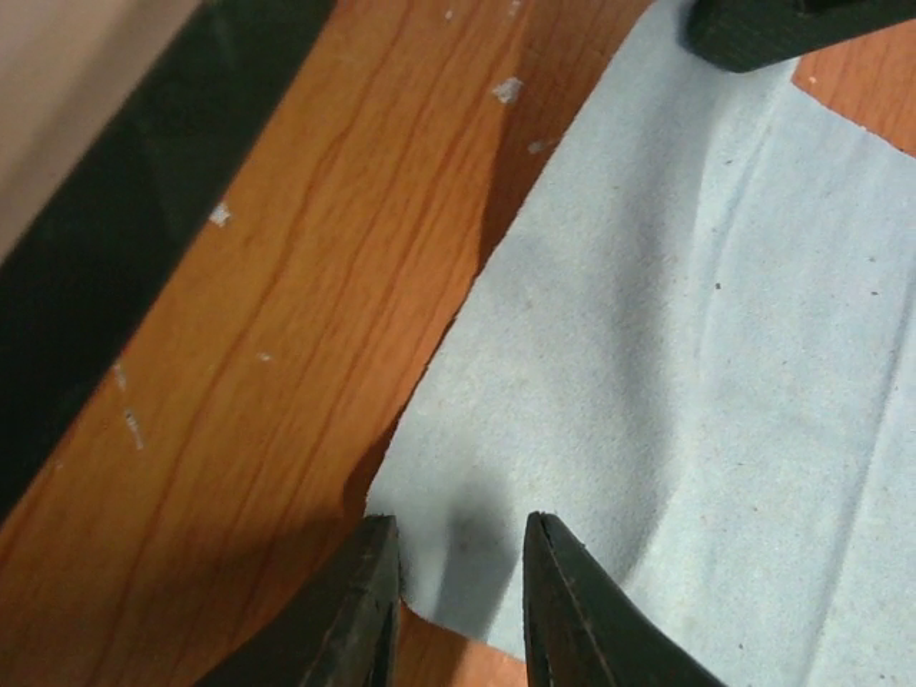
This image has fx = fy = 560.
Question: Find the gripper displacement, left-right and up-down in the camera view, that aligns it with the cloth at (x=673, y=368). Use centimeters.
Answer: 4.3 right, then 2.0 up

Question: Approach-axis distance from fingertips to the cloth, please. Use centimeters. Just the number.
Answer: 2.9

